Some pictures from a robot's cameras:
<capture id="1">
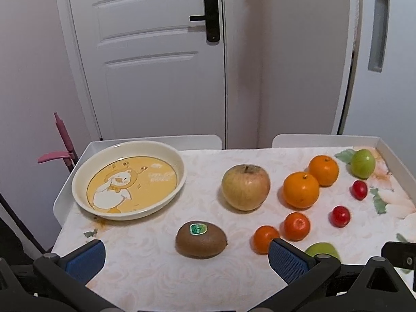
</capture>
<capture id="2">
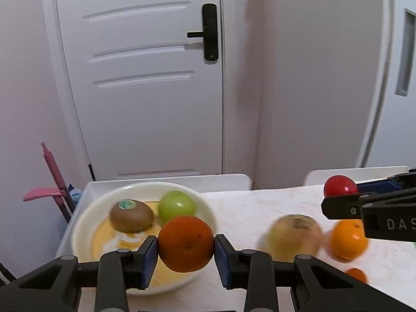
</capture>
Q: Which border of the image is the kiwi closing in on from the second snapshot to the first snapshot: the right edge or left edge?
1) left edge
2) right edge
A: 2)
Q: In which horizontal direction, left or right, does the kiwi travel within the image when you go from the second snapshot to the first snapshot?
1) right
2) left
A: 1)
